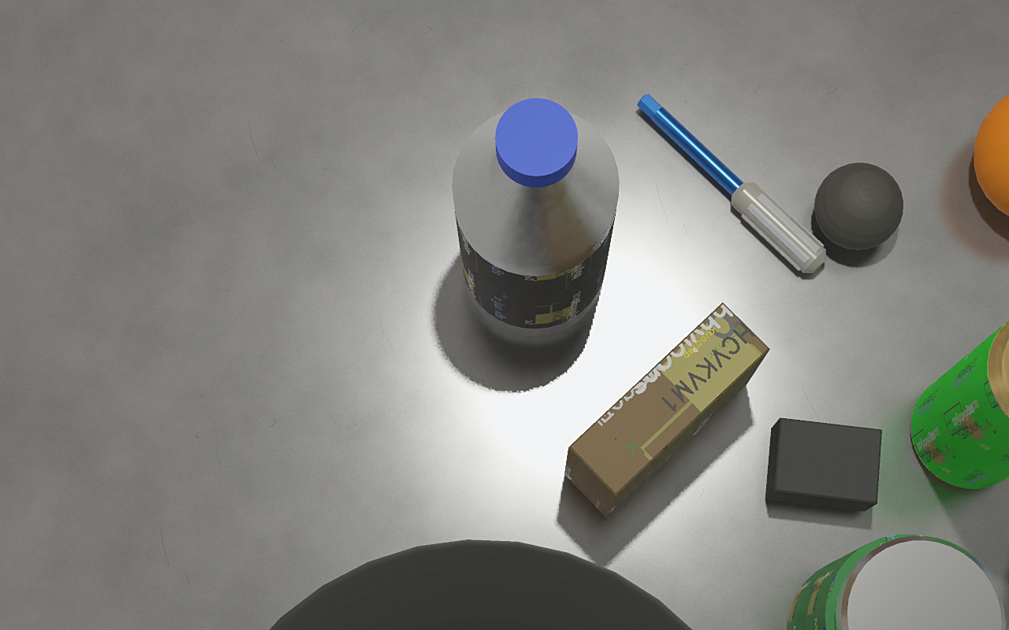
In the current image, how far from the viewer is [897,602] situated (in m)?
0.600

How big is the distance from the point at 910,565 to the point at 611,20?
31.4cm

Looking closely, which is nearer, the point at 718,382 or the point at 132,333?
the point at 718,382

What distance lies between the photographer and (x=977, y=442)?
0.650 m

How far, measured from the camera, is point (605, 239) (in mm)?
651

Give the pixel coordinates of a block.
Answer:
[824,465]

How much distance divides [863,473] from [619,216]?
16.4 cm

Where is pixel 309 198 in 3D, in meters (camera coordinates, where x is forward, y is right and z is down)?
(0.765, -0.092, -0.055)

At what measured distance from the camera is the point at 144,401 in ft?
2.434

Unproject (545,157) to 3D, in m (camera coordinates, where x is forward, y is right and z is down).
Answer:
(0.584, 0.015, -0.057)

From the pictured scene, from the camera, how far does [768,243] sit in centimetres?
75.7

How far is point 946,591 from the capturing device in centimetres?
60.0

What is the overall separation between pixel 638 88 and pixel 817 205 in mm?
106

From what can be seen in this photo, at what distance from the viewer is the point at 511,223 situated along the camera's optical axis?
616mm

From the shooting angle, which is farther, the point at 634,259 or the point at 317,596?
the point at 634,259

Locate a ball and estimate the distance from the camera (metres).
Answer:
(858, 205), 0.720 metres

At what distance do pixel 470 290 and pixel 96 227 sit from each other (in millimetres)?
182

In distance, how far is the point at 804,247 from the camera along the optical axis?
740 millimetres

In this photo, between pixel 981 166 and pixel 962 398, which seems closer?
pixel 962 398
